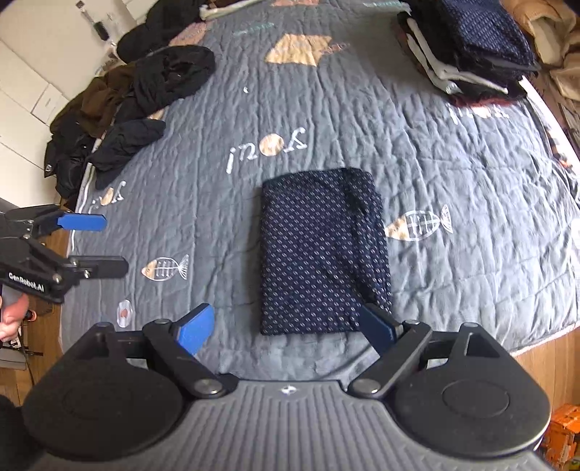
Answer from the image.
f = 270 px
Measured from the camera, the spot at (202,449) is 0.037 m away.
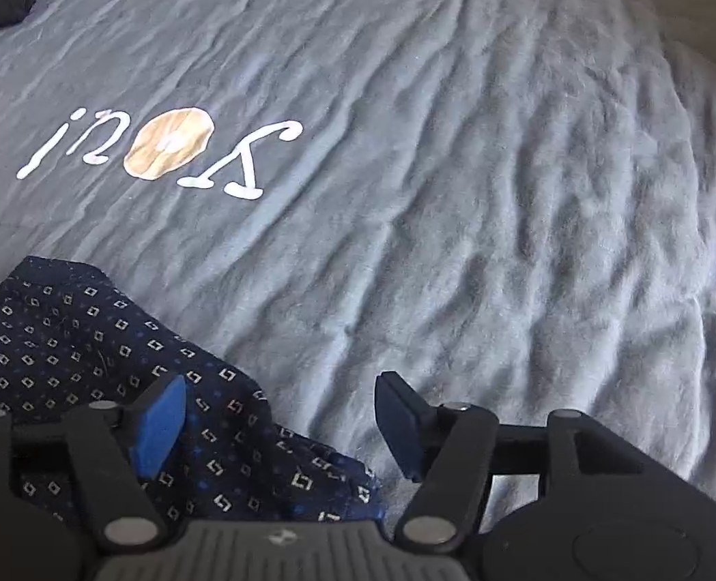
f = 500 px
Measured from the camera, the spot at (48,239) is 0.263 m away.
